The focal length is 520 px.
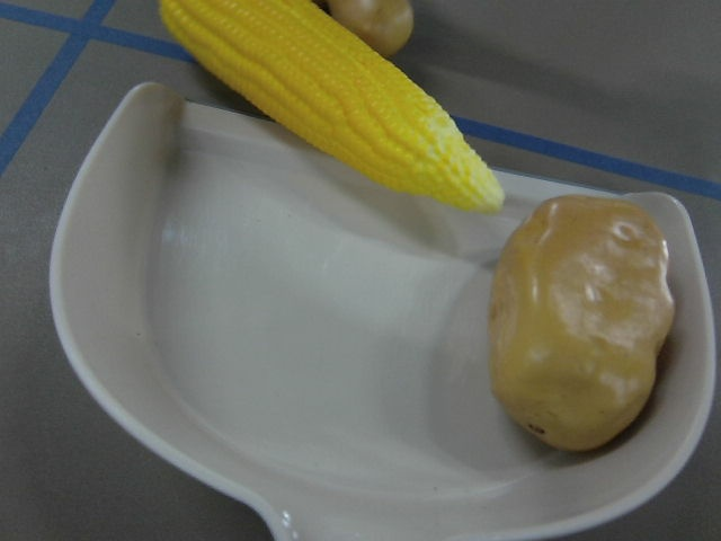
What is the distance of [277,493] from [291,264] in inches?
3.54

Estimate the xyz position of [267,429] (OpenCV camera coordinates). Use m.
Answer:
(-0.034, 0.058, 0.193)

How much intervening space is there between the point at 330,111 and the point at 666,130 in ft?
0.61

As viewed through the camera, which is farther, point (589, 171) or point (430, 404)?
point (589, 171)

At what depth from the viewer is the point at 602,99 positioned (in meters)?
0.28

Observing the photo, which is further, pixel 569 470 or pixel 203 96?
pixel 203 96

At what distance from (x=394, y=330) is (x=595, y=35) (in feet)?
0.72

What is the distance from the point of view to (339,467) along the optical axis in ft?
0.62

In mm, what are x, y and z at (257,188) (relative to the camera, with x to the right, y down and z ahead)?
(-46, -38, 235)

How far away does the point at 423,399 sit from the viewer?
20.4cm

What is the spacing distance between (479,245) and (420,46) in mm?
121

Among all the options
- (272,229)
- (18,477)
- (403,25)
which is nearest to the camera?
(18,477)

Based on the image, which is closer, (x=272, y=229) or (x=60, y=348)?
(x=60, y=348)

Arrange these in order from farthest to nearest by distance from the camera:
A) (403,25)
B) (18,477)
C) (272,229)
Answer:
(403,25)
(272,229)
(18,477)

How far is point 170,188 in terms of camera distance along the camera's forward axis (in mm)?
231

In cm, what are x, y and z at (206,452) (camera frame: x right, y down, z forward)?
(-5.4, 6.2, 18.2)

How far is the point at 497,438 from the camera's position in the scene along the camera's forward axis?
201 mm

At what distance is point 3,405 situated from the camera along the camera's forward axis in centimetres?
18.8

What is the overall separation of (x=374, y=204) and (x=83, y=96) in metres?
0.15

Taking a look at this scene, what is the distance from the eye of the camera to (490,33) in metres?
0.29

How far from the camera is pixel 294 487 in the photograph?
182 mm

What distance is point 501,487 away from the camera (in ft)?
0.63

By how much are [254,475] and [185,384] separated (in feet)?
0.14
